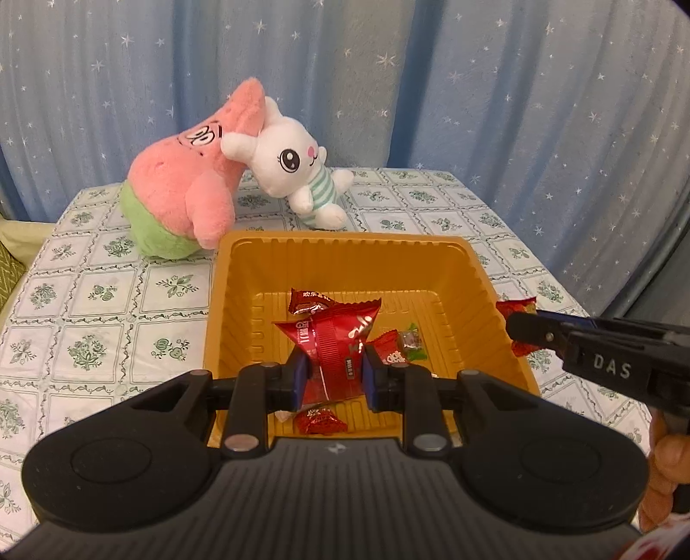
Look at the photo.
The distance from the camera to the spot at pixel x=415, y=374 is 96 millimeters.
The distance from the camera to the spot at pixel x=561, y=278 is 1030 millimeters.
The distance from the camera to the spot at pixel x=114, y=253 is 358 millimeters.
